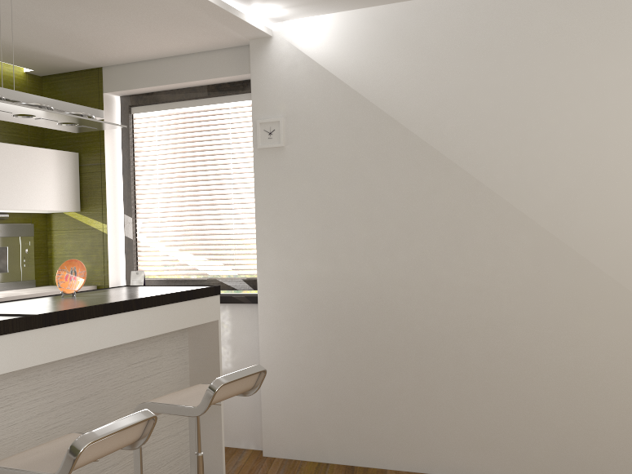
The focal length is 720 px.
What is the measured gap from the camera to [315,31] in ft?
14.6

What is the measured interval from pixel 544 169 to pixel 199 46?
90.6 inches

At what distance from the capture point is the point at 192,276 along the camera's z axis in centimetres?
1412

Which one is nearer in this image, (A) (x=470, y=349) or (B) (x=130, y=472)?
(B) (x=130, y=472)

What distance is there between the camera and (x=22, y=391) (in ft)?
9.73

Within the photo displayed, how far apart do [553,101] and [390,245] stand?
1.20 m

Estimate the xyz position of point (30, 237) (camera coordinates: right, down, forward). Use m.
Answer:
(-2.09, 0.00, 5.20)

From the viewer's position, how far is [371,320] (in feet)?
14.3

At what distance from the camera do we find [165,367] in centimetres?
396

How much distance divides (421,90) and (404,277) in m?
1.09

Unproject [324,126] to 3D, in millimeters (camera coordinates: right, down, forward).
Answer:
(54, -676, 4437)

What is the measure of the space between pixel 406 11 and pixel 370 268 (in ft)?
5.00

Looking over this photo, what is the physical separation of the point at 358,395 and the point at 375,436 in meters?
0.26

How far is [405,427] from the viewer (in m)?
4.29

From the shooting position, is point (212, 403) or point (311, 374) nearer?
point (212, 403)

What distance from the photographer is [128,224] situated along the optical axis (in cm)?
530

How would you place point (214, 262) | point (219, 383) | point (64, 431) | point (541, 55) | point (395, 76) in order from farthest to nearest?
point (214, 262) → point (395, 76) → point (541, 55) → point (64, 431) → point (219, 383)

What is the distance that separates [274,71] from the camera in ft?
14.9

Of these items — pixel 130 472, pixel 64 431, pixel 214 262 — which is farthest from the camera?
pixel 214 262

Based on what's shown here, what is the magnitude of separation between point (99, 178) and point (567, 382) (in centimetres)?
340

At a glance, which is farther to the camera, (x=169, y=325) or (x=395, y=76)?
(x=395, y=76)

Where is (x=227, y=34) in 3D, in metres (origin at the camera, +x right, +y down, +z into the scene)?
(-0.55, -1.26, 4.46)

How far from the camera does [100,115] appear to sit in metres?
3.61
